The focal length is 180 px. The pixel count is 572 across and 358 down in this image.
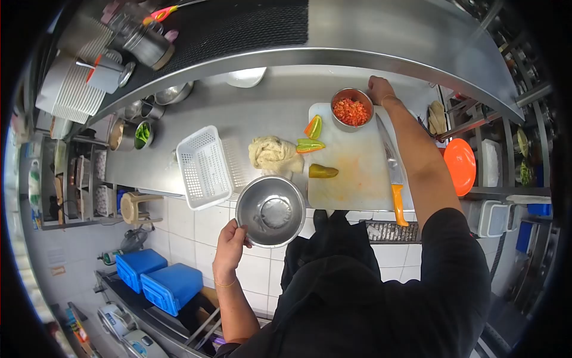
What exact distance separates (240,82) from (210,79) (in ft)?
0.494

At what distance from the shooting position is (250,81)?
61.1 centimetres

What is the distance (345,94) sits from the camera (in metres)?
0.517

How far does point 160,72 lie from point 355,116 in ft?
1.666

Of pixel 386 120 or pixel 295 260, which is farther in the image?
pixel 295 260

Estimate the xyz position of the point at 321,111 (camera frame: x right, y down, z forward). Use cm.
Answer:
(11.9, -22.5, 55.7)

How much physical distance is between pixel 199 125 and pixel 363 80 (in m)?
0.672

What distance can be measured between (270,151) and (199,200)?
32.9cm

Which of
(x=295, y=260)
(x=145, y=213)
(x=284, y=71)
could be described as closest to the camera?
(x=284, y=71)

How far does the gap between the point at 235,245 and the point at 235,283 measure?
0.103 m

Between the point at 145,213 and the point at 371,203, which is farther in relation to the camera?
the point at 145,213

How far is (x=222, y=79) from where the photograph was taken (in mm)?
618

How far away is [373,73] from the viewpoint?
1.775ft

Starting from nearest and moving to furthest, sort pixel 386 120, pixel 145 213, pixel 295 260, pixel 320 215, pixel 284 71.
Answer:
pixel 386 120
pixel 284 71
pixel 295 260
pixel 320 215
pixel 145 213

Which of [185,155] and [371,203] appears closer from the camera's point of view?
[371,203]

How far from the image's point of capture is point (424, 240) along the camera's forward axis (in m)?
0.210

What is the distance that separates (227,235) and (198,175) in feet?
1.218

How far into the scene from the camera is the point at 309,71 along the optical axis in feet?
1.883

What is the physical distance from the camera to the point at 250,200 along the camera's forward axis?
46.6 centimetres

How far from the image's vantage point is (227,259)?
1.194ft

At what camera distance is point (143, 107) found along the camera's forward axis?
26.62 inches

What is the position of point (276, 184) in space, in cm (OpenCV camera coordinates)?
(-2.3, 0.9, 48.8)

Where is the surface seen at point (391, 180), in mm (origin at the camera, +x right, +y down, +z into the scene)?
(332, -2, 503)
